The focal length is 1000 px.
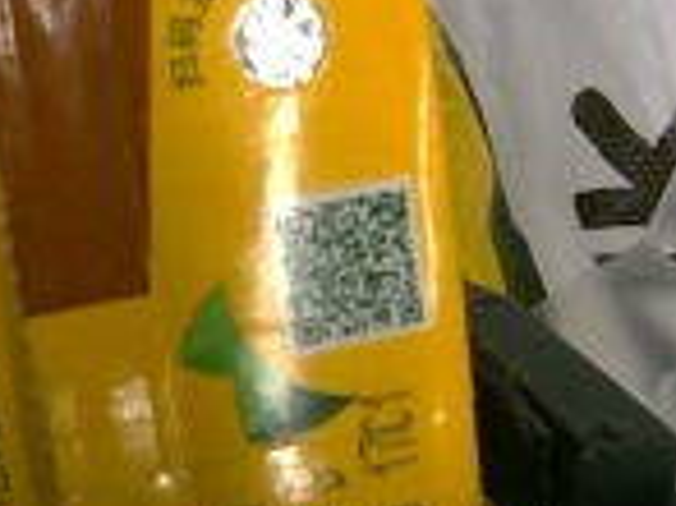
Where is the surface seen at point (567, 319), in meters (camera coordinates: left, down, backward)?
(-0.034, 0.011, -0.165)

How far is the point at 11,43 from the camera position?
0.053 m

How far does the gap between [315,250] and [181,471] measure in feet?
0.049

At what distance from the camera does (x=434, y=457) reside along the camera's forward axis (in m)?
0.062

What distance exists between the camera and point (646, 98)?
0.541 feet

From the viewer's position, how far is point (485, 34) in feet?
0.574

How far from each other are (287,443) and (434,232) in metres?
0.015

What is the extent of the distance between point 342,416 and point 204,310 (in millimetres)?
10

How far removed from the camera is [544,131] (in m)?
0.171

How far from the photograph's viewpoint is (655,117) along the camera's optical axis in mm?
164

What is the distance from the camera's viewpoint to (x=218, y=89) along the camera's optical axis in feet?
0.182

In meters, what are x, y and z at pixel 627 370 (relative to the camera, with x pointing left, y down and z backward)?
(-0.041, 0.017, -0.158)

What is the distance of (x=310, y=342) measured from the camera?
2.29 inches

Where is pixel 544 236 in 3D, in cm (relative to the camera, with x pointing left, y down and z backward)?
(-3.1, -0.2, -17.0)

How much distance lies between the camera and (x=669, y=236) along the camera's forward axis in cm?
14.9

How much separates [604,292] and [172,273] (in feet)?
0.378
